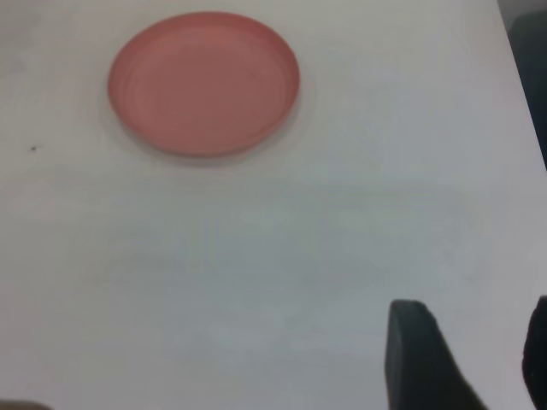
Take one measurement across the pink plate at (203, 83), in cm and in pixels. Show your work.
Physical size ≈ 20.3 cm
Edge pixels: (108, 84), (298, 84)
Apparent size = 298 - 108 = 190 px
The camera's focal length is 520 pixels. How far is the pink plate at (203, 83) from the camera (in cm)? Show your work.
Distance = focal length * physical size / apparent size = 520 * 20.3 / 190 = 55.6 cm
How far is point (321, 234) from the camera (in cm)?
48.0
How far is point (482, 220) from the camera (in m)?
0.484
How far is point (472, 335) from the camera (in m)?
0.430
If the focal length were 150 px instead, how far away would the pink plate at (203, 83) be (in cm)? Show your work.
Distance = focal length * physical size / apparent size = 150 * 20.3 / 190 = 16.0 cm
